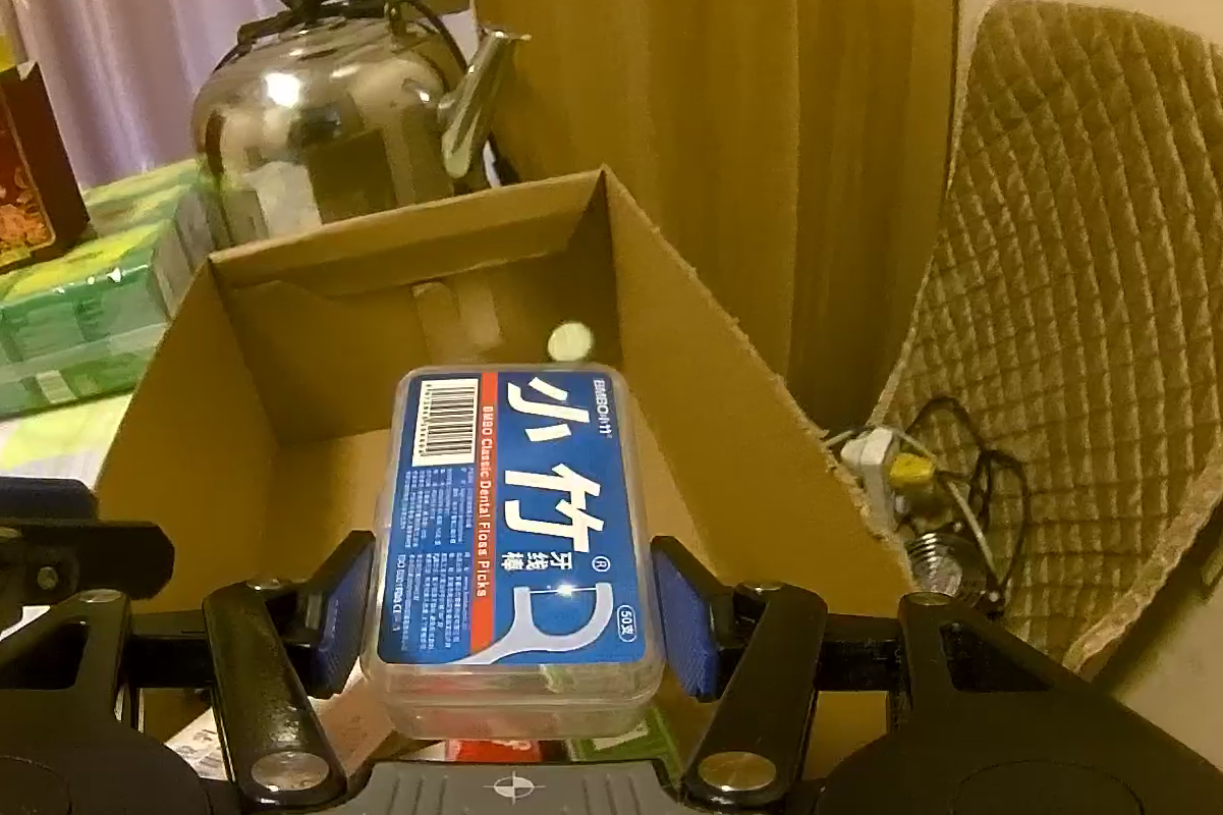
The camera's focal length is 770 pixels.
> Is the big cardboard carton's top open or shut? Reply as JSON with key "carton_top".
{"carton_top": "open"}
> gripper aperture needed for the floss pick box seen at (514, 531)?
0.049 m.
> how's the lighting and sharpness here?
Warm, yellowish indoor light, with the large label text readable but the background a bit soft.
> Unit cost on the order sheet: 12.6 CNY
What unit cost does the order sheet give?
12.6 CNY
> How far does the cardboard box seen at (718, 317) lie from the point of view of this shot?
0.249 m.
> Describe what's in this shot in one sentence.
A two-jaw gripper holds a clear plastic case of dental floss picks with a blue label in front of a cardboard box, with a shiny metal kettle and green packages behind.
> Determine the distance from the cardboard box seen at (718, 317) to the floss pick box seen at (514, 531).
0.141 m.
